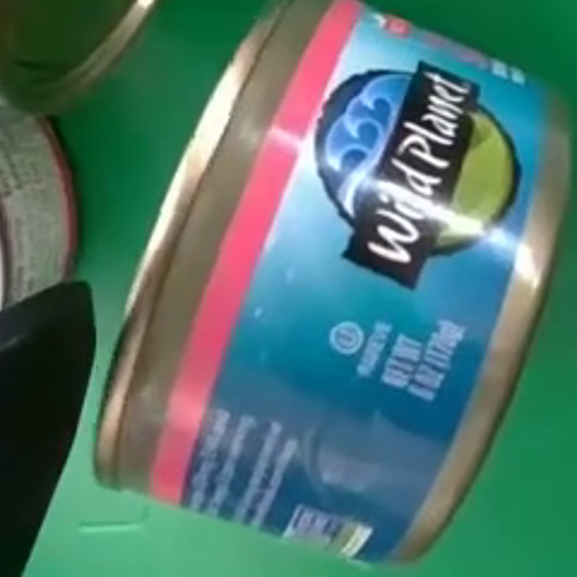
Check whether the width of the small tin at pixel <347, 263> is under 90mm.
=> Yes.
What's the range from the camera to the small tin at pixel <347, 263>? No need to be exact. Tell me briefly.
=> The small tin at pixel <347, 263> appears at a camera distance of 87mm.
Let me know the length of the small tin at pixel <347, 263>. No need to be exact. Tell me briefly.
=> The object referred to as the small tin at pixel <347, 263> is roughly 69mm long.
